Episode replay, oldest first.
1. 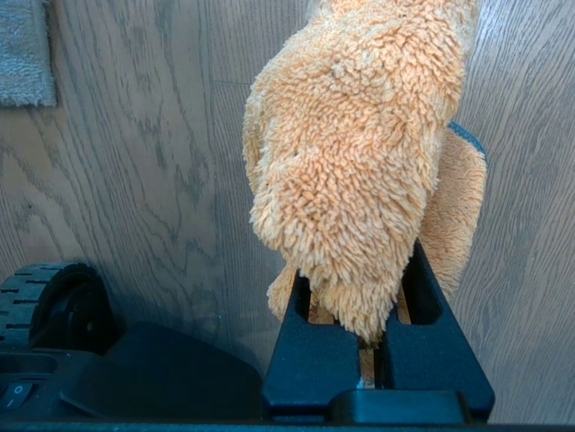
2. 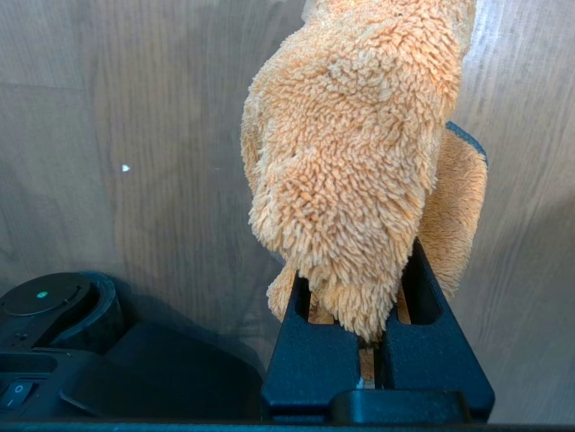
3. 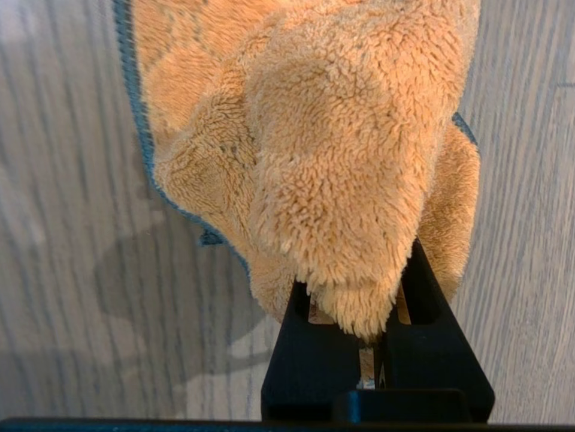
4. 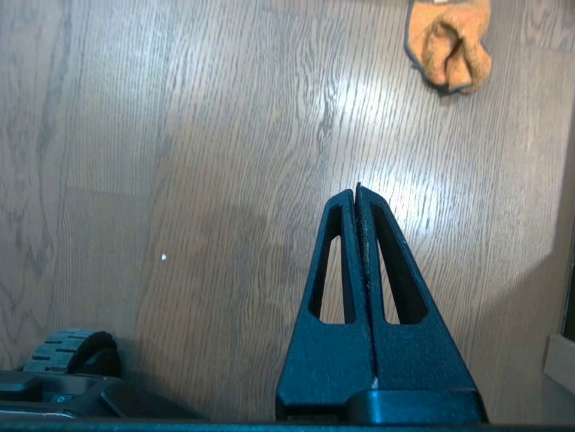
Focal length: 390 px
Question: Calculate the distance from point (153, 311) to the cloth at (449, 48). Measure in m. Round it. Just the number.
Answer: 0.57

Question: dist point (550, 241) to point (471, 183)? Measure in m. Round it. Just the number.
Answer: 0.15

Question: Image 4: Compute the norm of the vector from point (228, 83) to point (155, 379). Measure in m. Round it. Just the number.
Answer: 0.45

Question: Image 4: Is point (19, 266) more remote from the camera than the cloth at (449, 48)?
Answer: Yes

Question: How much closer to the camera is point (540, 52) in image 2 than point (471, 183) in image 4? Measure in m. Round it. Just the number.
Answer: 0.19

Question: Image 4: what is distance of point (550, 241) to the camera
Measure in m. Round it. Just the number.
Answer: 0.54

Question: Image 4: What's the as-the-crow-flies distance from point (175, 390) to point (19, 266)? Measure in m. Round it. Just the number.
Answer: 0.30

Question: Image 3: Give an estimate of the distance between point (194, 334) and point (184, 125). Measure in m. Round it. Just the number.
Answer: 0.10

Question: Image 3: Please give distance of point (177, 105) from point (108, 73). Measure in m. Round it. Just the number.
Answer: 0.03

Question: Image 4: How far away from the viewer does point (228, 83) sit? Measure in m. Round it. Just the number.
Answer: 0.58

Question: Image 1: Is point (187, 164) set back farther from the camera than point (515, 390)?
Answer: No

